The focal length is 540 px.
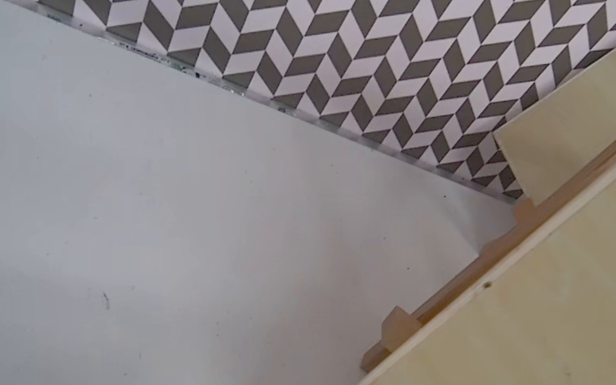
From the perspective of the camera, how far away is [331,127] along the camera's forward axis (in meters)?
0.551

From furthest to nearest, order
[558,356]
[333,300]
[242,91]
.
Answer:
1. [242,91]
2. [333,300]
3. [558,356]

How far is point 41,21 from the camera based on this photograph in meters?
0.423

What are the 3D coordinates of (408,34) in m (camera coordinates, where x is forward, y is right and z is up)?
(0.491, 0.085, 0.124)

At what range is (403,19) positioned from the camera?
0.481 m

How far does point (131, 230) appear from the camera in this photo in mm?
335

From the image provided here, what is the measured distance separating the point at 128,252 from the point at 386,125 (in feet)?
1.034

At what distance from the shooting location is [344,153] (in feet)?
1.758

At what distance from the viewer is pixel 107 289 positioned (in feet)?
0.976

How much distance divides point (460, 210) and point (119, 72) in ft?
1.194

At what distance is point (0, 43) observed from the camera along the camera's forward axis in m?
0.387

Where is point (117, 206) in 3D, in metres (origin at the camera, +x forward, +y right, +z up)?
(0.343, -0.125, -0.010)

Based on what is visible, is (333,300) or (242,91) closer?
(333,300)

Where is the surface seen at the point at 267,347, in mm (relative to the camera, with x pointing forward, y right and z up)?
(330, -26, -94)

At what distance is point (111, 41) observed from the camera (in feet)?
1.484

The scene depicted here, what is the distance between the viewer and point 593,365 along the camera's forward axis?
197 mm

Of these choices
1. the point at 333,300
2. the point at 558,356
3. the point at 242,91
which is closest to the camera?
the point at 558,356

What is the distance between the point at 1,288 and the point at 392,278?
0.296 meters

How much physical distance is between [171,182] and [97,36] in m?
0.151

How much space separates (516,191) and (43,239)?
0.522 metres

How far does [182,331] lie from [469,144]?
0.390m

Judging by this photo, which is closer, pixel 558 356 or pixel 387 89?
pixel 558 356
